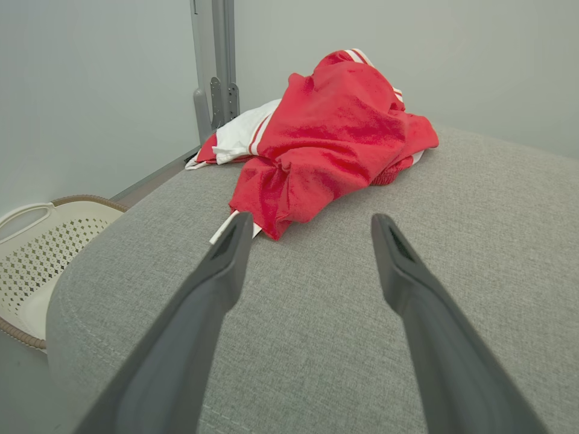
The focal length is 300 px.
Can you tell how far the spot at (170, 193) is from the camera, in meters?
Looks like 0.286 m.
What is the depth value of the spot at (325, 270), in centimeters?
21.6 cm.
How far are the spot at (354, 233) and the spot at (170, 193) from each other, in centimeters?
I'd say 17.7 cm.
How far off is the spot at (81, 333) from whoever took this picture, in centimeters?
Roughly 19.2 cm from the viewpoint.
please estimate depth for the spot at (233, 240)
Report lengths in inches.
Looks like 3.6 in.
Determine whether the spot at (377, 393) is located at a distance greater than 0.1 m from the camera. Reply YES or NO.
YES.
